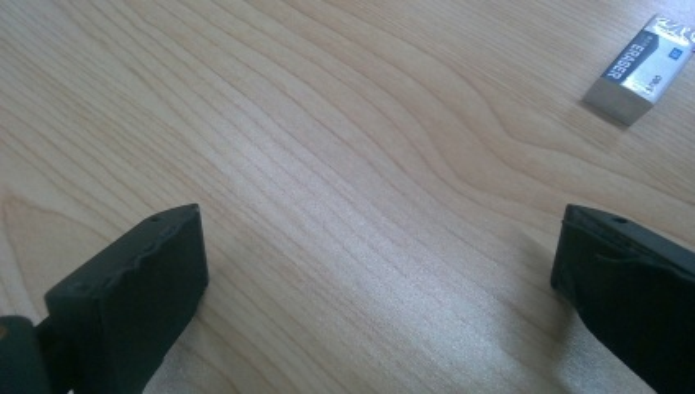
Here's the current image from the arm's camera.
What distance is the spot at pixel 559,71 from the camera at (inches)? About 5 inches.
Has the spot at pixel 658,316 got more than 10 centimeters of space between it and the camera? No.
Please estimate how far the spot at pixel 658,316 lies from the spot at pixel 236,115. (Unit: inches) About 5 inches.
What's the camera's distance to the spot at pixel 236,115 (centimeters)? About 12 centimeters.
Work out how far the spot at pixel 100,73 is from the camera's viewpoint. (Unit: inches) About 5 inches.
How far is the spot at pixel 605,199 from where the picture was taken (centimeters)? About 11 centimeters.
